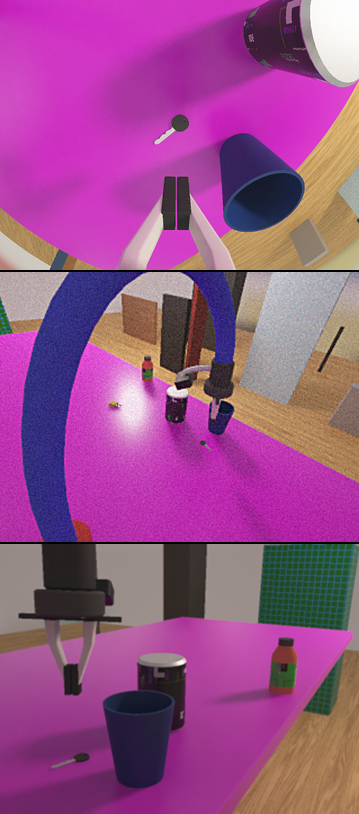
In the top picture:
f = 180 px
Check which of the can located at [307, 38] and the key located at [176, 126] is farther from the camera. the key
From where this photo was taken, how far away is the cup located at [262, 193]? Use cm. 18.6cm
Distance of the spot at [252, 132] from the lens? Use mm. 210mm
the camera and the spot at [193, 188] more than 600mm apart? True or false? false
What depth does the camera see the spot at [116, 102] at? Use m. 0.197m
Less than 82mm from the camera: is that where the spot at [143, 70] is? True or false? false
